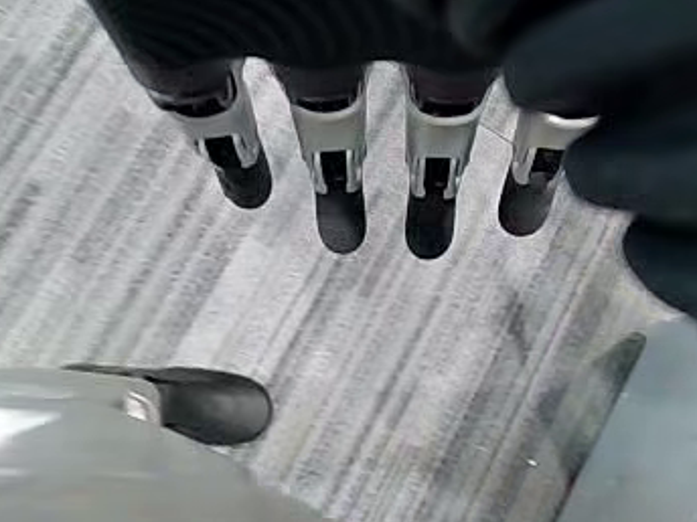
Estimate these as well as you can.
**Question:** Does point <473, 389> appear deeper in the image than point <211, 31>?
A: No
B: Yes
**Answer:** B

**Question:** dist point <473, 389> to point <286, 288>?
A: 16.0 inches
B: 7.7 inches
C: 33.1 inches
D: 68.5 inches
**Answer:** B

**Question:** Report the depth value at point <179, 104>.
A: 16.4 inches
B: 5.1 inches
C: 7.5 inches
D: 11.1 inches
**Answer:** B

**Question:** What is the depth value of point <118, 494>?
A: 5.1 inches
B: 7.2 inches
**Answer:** B

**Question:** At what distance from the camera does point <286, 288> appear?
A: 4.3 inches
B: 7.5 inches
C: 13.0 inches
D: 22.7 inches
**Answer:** D

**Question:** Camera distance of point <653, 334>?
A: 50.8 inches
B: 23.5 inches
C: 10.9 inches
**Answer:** B

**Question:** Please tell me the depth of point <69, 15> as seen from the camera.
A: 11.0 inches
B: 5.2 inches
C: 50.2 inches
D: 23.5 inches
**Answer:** D

